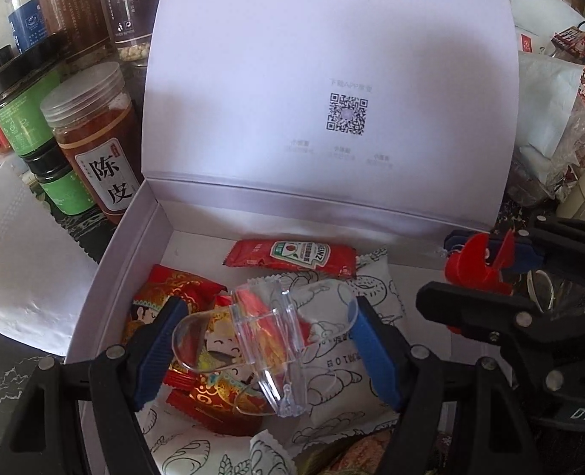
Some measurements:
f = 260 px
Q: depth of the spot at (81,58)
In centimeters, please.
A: 11.8 cm
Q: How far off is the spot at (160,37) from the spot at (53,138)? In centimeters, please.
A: 11.0 cm
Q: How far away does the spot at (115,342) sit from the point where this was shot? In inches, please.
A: 4.5 in
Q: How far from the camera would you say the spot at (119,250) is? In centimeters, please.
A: 11.9 cm
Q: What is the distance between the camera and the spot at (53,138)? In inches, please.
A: 4.7 in
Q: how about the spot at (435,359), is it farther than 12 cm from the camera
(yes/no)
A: no
